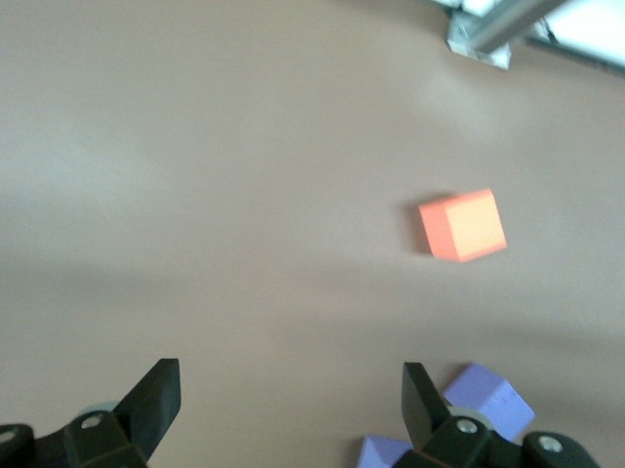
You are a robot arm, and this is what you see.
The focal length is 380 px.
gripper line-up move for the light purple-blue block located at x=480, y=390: 20.3 cm right, 14.0 cm down
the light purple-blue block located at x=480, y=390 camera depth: 43.9 cm
